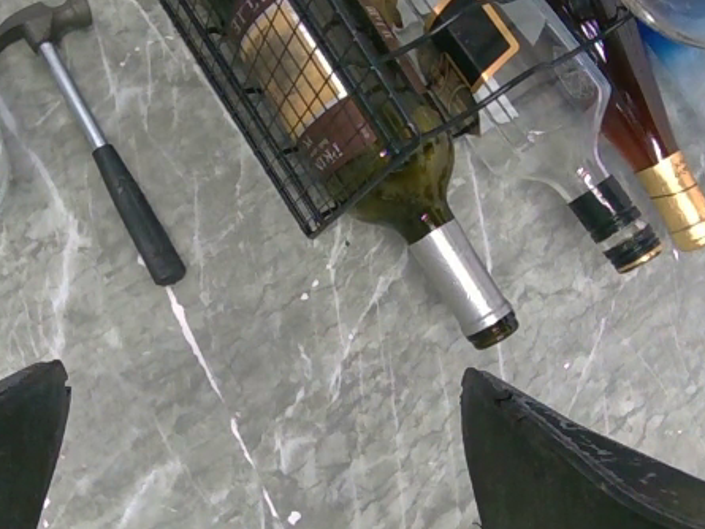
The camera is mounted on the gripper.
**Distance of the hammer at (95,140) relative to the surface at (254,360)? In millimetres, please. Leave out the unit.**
146

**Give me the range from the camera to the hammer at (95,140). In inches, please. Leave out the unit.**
14.1

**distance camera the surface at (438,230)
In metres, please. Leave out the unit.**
0.364

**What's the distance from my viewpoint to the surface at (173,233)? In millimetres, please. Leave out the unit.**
373

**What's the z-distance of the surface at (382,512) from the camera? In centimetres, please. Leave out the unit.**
38.0

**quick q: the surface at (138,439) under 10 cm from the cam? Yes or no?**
No

